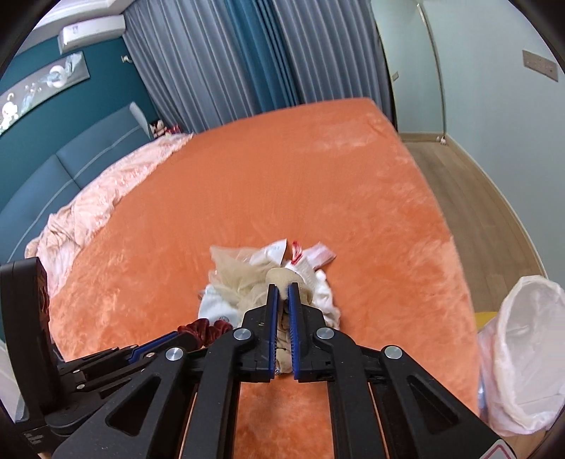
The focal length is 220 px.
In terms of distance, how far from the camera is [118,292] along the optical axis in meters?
0.462

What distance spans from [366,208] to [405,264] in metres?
0.157

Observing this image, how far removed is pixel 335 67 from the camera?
4.432ft

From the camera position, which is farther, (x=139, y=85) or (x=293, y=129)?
(x=139, y=85)

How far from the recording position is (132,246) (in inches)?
24.14

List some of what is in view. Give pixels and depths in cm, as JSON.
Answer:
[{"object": "orange plush bedspread", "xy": [318, 184], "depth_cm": 53.3}]

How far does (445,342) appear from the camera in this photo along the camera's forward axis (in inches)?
7.95

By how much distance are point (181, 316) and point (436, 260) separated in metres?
0.457

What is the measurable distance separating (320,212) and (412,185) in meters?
0.229

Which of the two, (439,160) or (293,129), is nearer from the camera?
(293,129)

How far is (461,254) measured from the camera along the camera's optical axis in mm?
738

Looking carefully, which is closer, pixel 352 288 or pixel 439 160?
pixel 352 288

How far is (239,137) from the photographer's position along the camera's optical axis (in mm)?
1072

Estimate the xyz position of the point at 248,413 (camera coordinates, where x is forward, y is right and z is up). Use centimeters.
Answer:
(21.2, -4.5, -22.7)

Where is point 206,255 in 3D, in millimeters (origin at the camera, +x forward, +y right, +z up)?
(465, -170, -41)

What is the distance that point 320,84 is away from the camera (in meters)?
1.493

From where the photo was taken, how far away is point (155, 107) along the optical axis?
1835 mm

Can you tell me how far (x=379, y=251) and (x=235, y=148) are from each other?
0.845 meters
